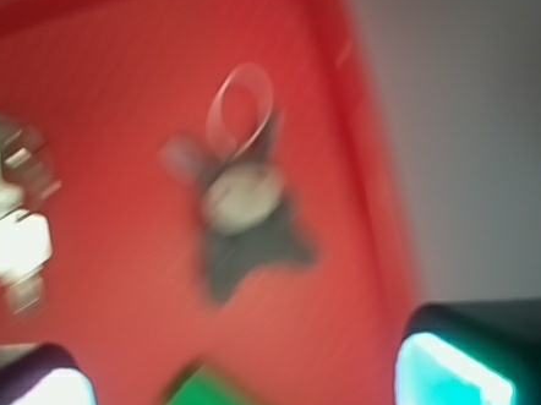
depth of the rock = Rock not found
